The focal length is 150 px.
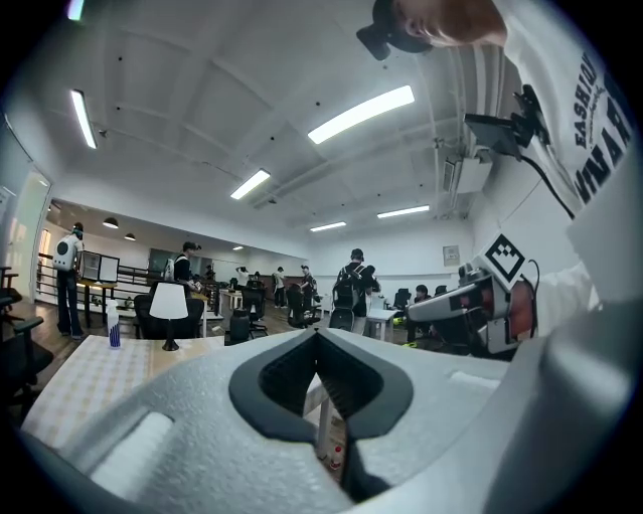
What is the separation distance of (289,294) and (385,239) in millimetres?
3579

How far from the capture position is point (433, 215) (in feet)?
12.863

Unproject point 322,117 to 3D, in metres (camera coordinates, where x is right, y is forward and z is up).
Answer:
(0.029, 1.890, 2.199)

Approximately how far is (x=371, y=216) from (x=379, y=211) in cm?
36.1

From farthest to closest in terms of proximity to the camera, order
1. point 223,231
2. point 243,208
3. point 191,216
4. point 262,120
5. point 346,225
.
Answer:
point 346,225, point 243,208, point 223,231, point 191,216, point 262,120

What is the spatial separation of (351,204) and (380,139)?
7.044ft

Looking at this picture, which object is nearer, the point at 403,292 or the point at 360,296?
the point at 360,296

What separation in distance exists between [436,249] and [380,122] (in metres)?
3.774

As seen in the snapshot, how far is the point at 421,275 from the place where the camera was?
13.581ft

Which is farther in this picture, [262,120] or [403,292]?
[403,292]

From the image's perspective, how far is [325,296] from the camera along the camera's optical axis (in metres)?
5.276

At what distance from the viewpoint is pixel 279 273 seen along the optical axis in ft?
19.662

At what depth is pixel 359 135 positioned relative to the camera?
215.5cm

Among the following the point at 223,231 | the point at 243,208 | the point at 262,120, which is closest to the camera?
the point at 262,120

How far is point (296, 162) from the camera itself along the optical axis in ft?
9.579

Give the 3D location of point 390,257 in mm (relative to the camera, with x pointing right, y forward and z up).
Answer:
(2221, 4648, -2)

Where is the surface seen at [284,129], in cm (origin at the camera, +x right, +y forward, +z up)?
(-63.8, 215.1, 223.6)

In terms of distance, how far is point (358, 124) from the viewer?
6.406 feet

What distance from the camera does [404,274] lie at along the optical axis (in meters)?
4.384

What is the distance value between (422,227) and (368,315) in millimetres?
3680

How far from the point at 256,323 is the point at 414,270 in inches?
186.29

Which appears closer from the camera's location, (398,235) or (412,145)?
(412,145)

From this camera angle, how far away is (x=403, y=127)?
1.847m
